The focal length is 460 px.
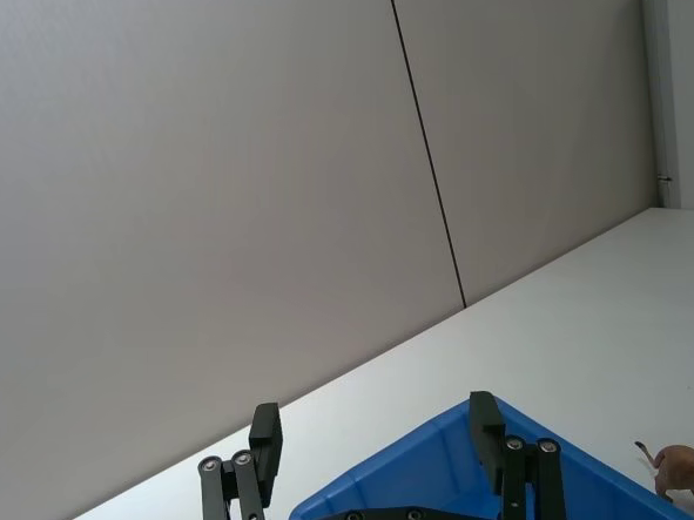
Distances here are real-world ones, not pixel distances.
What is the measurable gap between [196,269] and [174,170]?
0.11m

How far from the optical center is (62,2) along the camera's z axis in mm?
423

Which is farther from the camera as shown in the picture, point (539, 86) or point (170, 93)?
point (539, 86)

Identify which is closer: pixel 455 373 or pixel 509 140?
pixel 455 373

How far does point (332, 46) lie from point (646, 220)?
2.273ft

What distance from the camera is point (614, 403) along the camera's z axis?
1.415ft

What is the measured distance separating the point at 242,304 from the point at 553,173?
558 millimetres

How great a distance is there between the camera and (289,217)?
55.9 centimetres

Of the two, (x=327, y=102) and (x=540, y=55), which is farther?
(x=540, y=55)

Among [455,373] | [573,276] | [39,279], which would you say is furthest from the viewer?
[573,276]

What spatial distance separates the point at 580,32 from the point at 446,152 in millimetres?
337

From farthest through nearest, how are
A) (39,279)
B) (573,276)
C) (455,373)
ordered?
(573,276)
(455,373)
(39,279)

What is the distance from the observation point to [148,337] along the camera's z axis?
494 millimetres

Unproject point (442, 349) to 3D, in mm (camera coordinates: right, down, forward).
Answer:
(124, 117, 603)

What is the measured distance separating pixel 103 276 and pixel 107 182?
95mm

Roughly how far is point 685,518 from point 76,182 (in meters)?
0.53

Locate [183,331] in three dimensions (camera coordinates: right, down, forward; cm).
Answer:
(-18.2, 8.0, 51.3)

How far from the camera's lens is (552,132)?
29.74 inches

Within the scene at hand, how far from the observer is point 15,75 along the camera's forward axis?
1.360ft

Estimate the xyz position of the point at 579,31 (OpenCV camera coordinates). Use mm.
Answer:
(378, -372, 750)

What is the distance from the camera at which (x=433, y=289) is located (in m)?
0.68

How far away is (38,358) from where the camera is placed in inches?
17.61

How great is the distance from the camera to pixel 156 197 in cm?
48.4
